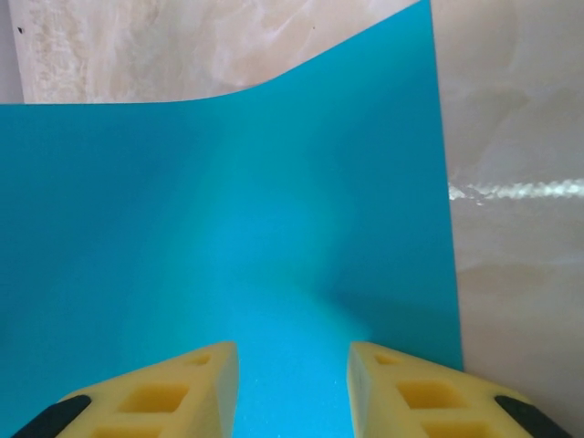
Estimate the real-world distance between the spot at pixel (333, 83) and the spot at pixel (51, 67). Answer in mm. 372 mm
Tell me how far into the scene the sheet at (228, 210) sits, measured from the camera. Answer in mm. 132 mm
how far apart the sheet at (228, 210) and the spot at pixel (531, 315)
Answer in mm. 97 mm
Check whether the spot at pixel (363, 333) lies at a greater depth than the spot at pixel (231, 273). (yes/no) no
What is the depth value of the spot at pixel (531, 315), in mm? 67 mm
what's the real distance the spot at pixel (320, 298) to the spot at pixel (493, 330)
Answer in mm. 48 mm
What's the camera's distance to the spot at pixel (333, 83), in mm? 93 mm
